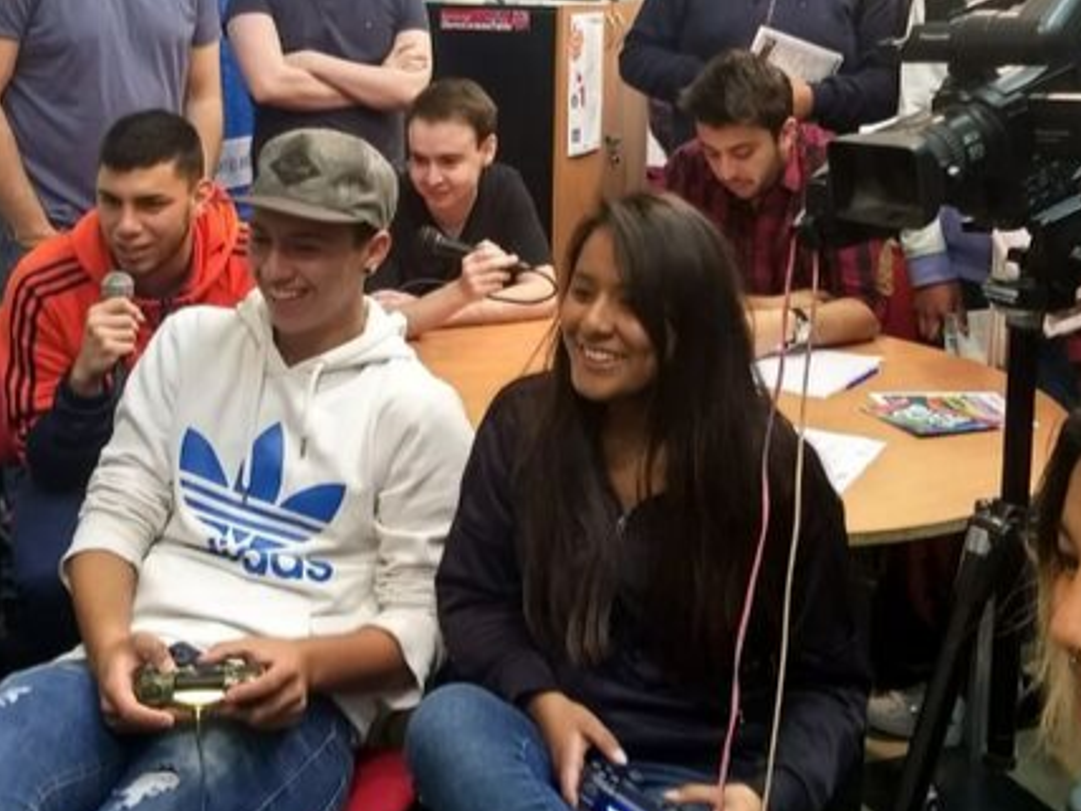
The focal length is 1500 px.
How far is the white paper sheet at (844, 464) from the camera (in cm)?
205.1
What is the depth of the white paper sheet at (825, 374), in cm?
243.2
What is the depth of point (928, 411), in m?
2.242
